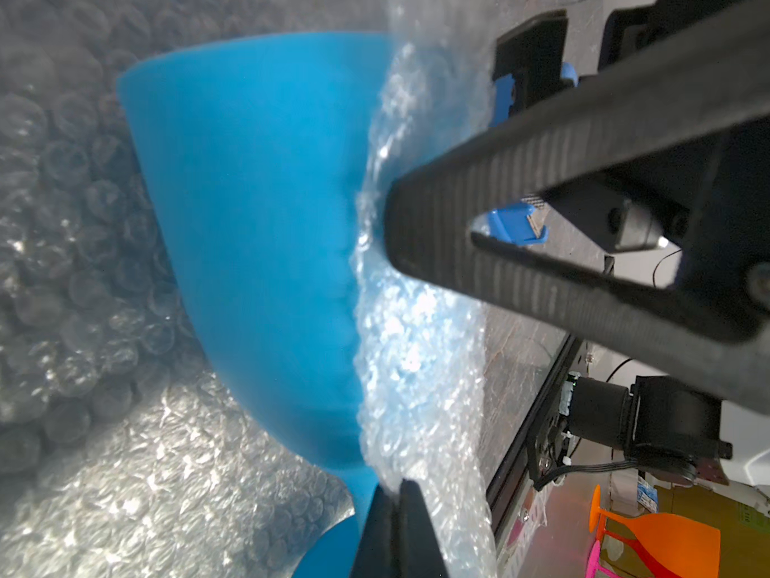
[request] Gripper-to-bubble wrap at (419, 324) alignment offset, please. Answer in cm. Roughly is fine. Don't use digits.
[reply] One centimetre to the right / four centimetres up
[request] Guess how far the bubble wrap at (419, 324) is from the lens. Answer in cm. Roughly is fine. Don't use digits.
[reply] Eight centimetres
